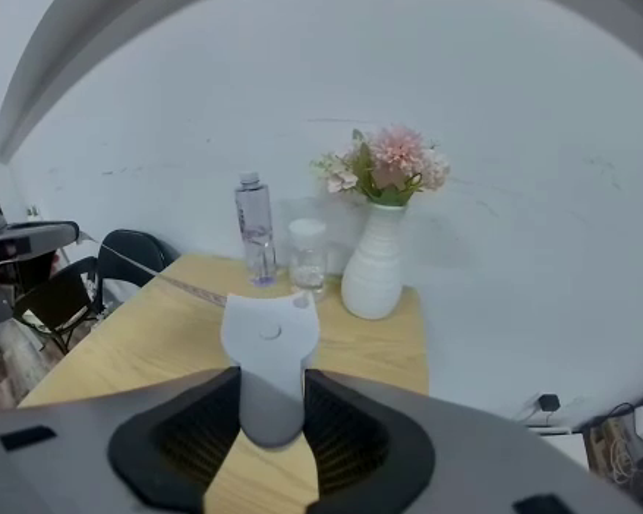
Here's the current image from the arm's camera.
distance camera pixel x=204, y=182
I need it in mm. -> The camera is 446 millimeters from pixel x=204, y=182.
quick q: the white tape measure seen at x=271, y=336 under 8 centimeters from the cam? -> No
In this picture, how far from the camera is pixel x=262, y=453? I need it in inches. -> I'd estimate 7.7 inches.
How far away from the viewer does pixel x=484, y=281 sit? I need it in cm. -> It's 42.1 centimeters away.
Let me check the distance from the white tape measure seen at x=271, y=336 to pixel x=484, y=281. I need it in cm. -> Looks like 47.8 centimeters.
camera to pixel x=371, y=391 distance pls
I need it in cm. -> 8.6 centimeters, roughly.
